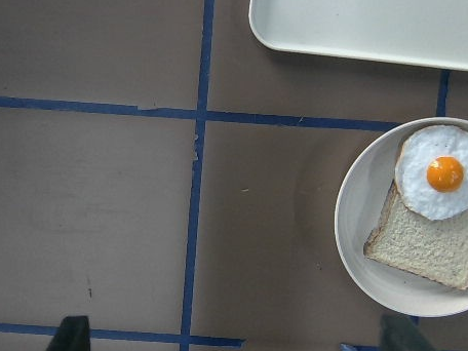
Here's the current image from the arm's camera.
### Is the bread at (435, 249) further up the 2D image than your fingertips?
Yes.

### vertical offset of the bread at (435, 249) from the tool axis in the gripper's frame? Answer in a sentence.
Move 68 mm down.

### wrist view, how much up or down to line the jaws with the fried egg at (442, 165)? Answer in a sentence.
You need 18 mm up.

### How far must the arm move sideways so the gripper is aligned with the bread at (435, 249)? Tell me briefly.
228 mm right, more or less.

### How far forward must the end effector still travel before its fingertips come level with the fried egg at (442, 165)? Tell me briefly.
Approximately 291 mm.

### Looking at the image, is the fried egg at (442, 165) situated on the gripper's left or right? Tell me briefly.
My answer: right.

